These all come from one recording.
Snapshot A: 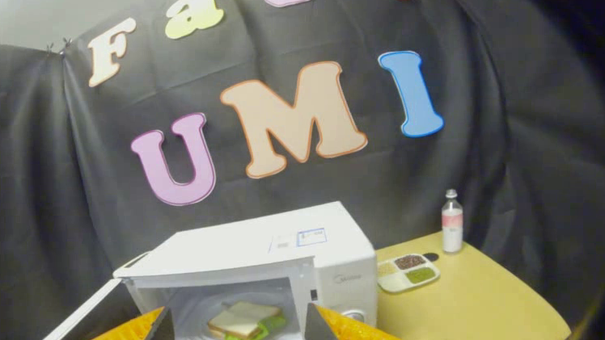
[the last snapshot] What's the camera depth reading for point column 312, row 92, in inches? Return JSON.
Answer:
{"result_in": 30.1}
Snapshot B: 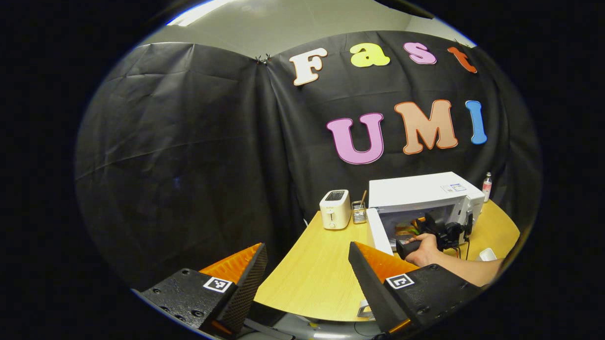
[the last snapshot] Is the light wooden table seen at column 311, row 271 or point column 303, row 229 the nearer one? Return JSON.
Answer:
{"result": "light wooden table seen at column 311, row 271"}
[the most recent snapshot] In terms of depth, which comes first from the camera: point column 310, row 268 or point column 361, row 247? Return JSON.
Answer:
{"result": "point column 361, row 247"}
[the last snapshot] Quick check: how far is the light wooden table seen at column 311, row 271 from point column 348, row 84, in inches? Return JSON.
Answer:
{"result_in": 40.2}
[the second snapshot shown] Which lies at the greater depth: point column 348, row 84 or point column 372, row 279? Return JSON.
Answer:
{"result": "point column 348, row 84"}
